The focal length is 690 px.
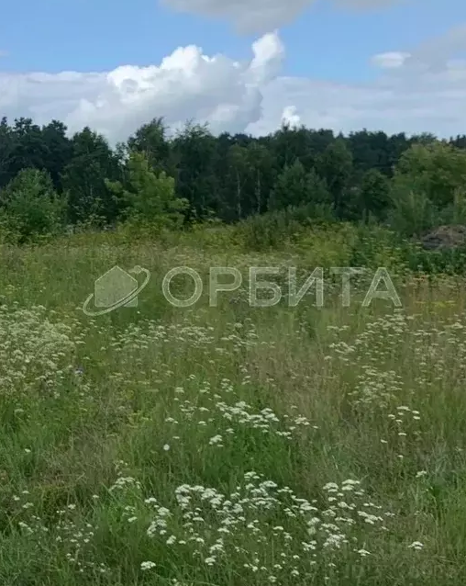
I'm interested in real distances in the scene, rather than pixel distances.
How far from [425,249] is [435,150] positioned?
32.2 meters

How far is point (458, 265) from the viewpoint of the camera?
361 inches

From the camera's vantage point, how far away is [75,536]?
3021mm

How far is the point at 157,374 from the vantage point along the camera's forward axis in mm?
5015

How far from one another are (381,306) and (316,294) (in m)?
0.94

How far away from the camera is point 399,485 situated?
344cm

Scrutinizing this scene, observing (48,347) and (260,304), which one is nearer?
(48,347)

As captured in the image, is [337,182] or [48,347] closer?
[48,347]

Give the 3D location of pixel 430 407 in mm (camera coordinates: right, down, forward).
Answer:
(1192, 689, 4176)

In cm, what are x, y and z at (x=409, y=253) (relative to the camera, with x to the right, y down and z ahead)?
(244, -55, 958)

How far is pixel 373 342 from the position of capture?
555 centimetres

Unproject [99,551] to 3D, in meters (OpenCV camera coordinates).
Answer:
(-0.56, 1.09, 2.95)

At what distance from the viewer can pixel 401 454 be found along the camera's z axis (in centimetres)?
371

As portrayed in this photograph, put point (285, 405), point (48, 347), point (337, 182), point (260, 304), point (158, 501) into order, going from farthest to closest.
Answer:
point (337, 182)
point (260, 304)
point (48, 347)
point (285, 405)
point (158, 501)

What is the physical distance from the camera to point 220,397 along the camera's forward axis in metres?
4.42

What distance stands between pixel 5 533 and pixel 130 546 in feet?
2.21

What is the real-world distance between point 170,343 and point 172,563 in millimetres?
2947

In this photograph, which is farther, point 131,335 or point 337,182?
point 337,182

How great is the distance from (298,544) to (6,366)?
281 centimetres

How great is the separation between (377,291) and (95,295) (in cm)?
309

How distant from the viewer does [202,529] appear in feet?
9.85

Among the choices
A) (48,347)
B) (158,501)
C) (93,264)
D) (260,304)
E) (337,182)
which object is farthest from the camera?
(337,182)

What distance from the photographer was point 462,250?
31.5 ft
